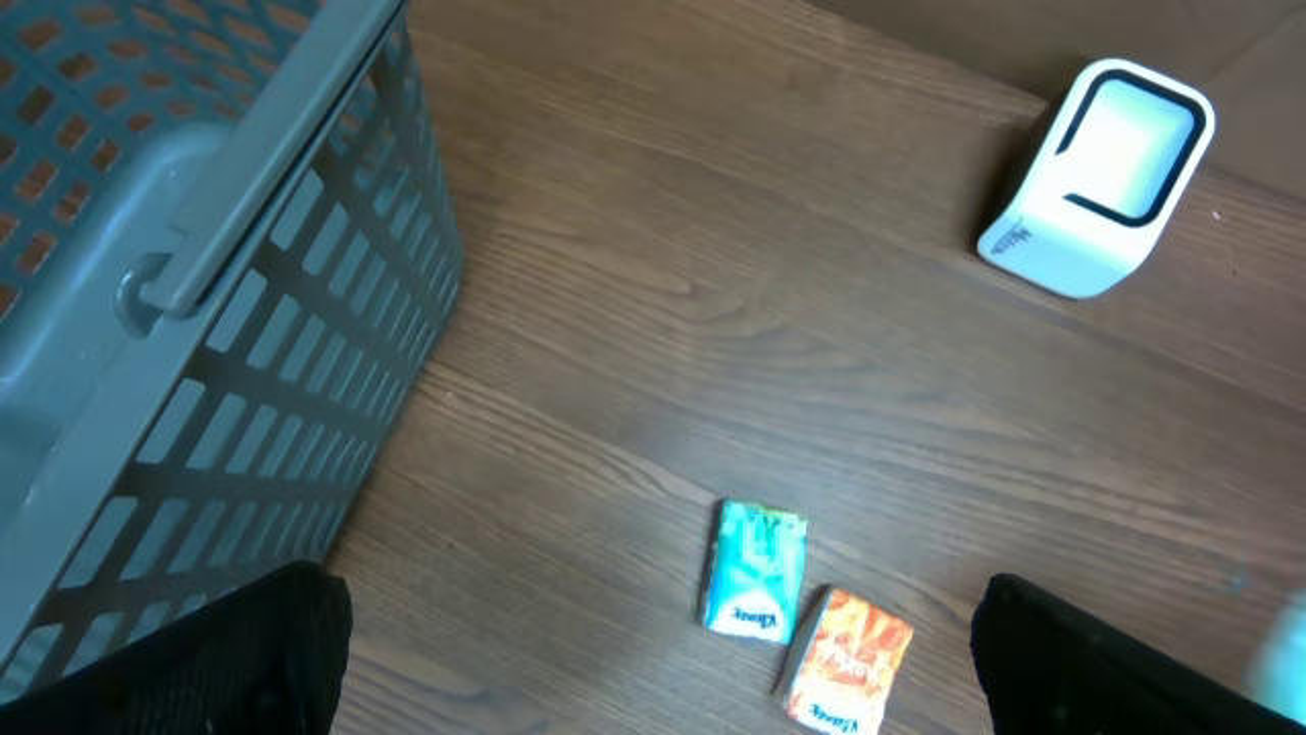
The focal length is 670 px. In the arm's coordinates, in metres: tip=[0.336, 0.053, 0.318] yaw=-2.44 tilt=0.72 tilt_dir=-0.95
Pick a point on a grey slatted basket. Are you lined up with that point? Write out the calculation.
Grey slatted basket: at (233, 252)
Spot straight below the gripper: (617, 560)
Gap right in the picture ~ -0.099 m
Gap up in the picture ~ 0.078 m
Picture right, in the arm's axes = (cos(yaw), sin(yaw)) = (cos(-2.44), sin(-2.44)) = (-0.764, -0.645)
Picture up, in the arm's axes = (-sin(yaw), cos(yaw)) = (0.645, -0.764)
Move = gap right * picture right + gap up * picture up = -0.099 * (-0.764, -0.645) + 0.078 * (0.645, -0.764) = (0.126, 0.004) m
New position = tip + move = (0.336, 0.053) + (0.126, 0.004) = (0.462, 0.057) m
Distance to move = sqrt(0.126**2 + 0.004**2) = 0.126 m
Lined up (within 0.02 m)? 0.126 >= 0.02, so no
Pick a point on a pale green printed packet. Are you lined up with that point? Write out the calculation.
Pale green printed packet: at (760, 550)
Spot straight below the gripper: (617, 560)
Gap right in the picture ~ 0.083 m
Gap up in the picture ~ 0.007 m
Picture right, in the arm's axes = (cos(yaw), sin(yaw)) = (cos(-2.44), sin(-2.44)) = (-0.764, -0.645)
Picture up, in the arm's axes = (-sin(yaw), cos(yaw)) = (0.645, -0.764)
Move = gap right * picture right + gap up * picture up = 0.083 * (-0.764, -0.645) + 0.007 * (0.645, -0.764) = (-0.059, -0.059) m
New position = tip + move = (0.336, 0.053) + (-0.059, -0.059) = (0.277, -0.006) m
Distance to move = sqrt((-0.059)**2 + (-0.059)**2) = 0.083 m
Lined up (within 0.02 m)? 0.083 >= 0.02, so no
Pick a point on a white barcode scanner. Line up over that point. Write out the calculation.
White barcode scanner: at (1072, 235)
Spot straight below the gripper: (617, 560)
Gap right in the picture ~ 0.279 m
Gap up in the picture ~ 0.197 m
Picture right, in the arm's axes = (cos(yaw), sin(yaw)) = (cos(-2.44), sin(-2.44)) = (-0.764, -0.645)
Picture up, in the arm's axes = (-sin(yaw), cos(yaw)) = (0.645, -0.764)
Move = gap right * picture right + gap up * picture up = 0.279 * (-0.764, -0.645) + 0.197 * (0.645, -0.764) = (-0.086, -0.330) m
New position = tip + move = (0.336, 0.053) + (-0.086, -0.330) = (0.250, -0.277) m
Distance to move = sqrt((-0.086)**2 + (-0.330)**2) = 0.341 m
Lined up already (within 0.02 m)? 0.341 >= 0.02, so no
